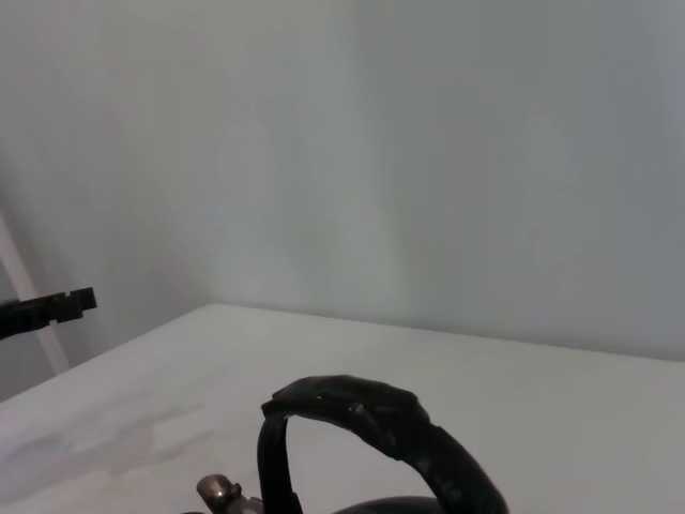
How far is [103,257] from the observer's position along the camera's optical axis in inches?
46.95

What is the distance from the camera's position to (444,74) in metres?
0.526

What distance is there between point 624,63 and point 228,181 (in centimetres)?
50.7

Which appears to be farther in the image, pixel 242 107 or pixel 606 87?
pixel 242 107

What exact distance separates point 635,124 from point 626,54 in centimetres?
4.6

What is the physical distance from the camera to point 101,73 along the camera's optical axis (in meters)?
0.905

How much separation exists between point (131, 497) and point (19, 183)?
1.019 m

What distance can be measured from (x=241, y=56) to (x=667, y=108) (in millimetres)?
435

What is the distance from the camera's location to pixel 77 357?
1.528 metres

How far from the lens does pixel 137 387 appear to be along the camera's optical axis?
736 mm

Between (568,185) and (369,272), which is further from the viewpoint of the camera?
(369,272)

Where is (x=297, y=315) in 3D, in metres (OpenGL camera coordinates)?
(-0.066, -0.070, -0.803)

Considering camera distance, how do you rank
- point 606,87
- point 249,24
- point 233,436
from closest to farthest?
point 606,87
point 233,436
point 249,24

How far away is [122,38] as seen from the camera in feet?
2.718

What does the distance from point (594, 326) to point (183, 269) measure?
654 mm

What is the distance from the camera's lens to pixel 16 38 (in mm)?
1045

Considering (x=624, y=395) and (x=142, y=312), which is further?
(x=142, y=312)

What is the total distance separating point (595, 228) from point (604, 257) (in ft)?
0.077

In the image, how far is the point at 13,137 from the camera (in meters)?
1.243

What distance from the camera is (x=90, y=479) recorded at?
56.1 cm

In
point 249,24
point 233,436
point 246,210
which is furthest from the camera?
point 246,210

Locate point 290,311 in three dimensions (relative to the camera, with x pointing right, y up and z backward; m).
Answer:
(-0.077, -0.068, -0.836)

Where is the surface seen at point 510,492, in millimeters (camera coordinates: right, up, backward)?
(95, -138, -387)
